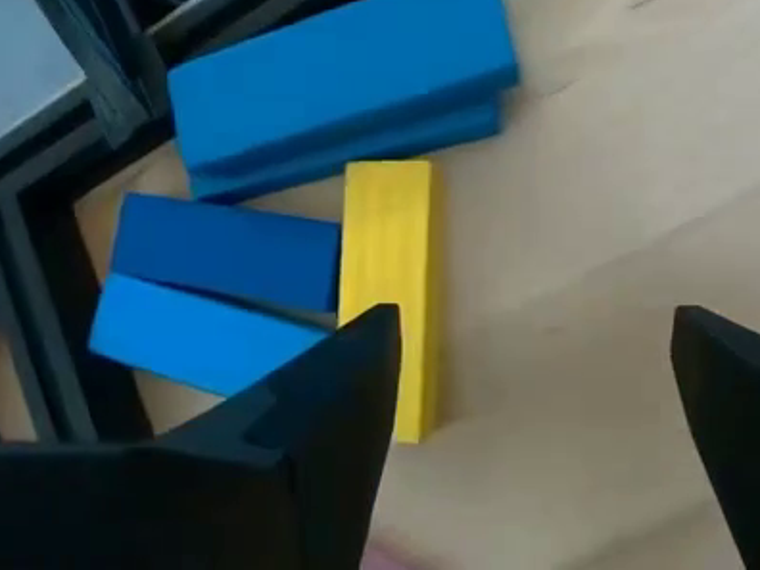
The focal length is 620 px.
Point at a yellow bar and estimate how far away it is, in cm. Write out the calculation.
Position in the image: (386, 281)
Opposite edges: (338, 301), (442, 301)
Span in the image = 442 − 338 = 104 px
Actual span ≈ 2.7 cm
Depth = focal length × actual span / span in the image = 620 × 2.7 / 104 = 16.1 cm
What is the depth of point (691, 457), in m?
0.15
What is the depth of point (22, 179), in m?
0.19
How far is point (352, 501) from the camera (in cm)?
7.5
